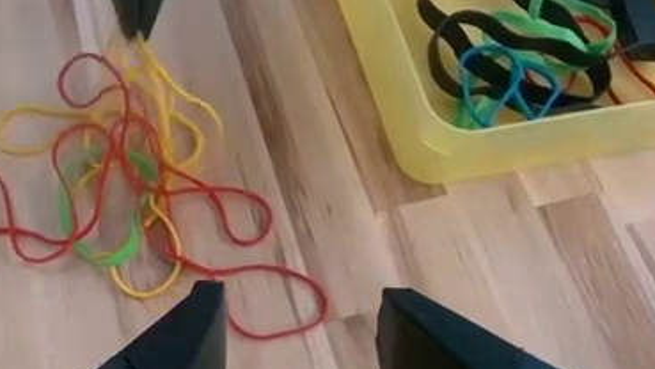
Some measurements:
(1) the camera and point x=256, y=236 more than 0.22 m apart? True or false?
Solution: true
(2) I'm checking: point x=151, y=151 further than 0.39 m from the camera? True or false?
Solution: false
(3) Check which of point x=284, y=2 and point x=497, y=298 is farther from the camera.
Solution: point x=284, y=2
(4) Is point x=606, y=341 nearer than 0.14 m to the camera or not? True or false?
Solution: false
(5) i need the depth for point x=9, y=139
Use m.
Solution: about 0.29 m
(6) How far away does point x=126, y=206 sit from the point where this was shot, in m?
Solution: about 0.28 m
